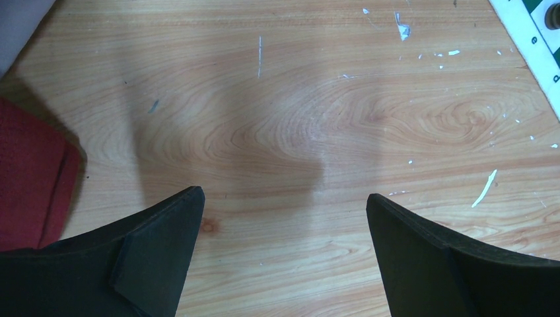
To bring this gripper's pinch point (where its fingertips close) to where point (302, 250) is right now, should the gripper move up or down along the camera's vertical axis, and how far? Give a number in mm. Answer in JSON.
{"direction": "down", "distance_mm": 42}

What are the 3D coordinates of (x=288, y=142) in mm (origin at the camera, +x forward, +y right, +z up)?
(176, 2, 12)

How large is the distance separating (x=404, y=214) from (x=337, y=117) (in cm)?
8.8

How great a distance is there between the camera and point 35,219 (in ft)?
0.45

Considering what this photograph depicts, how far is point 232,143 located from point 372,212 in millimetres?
87

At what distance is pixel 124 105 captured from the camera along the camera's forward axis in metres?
0.15

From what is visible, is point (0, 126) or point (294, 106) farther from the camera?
point (294, 106)

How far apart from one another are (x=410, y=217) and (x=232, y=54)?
12.3 cm

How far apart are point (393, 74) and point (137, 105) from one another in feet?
0.51

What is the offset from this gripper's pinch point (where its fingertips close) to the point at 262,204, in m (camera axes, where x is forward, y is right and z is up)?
(0.030, -0.013, -0.009)

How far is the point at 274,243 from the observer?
7.34 inches

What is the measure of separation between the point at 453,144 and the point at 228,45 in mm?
169

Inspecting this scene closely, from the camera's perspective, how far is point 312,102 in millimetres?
175

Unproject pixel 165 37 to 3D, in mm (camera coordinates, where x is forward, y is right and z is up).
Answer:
(150, -63, 65)

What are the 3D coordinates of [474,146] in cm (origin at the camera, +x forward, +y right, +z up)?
(21.0, 14.1, 1.1)

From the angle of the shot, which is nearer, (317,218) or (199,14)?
(199,14)

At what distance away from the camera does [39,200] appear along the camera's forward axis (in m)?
0.13

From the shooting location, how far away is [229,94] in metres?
0.16

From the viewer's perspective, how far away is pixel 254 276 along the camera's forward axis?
18.7cm

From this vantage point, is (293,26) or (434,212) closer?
(293,26)

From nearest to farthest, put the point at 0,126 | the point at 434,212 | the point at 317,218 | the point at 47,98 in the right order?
the point at 0,126, the point at 47,98, the point at 317,218, the point at 434,212

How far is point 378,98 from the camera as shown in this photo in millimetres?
185

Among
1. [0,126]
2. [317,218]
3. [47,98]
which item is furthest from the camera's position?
[317,218]

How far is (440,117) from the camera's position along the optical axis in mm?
199

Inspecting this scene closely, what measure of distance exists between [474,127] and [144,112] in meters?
0.22

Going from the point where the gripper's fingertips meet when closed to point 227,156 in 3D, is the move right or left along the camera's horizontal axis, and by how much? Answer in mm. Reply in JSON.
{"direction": "left", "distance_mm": 33}

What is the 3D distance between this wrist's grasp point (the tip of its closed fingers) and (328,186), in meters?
0.05
